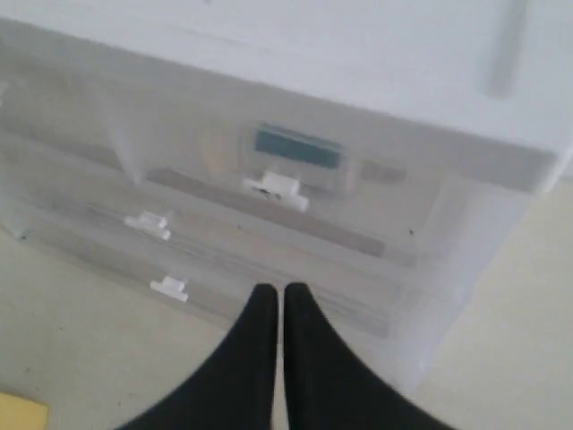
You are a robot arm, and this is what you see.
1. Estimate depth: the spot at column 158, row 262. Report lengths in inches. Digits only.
12.3
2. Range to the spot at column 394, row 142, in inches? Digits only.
5.4
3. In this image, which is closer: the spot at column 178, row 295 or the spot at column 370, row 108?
spot at column 370, row 108
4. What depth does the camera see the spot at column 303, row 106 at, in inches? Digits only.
5.7
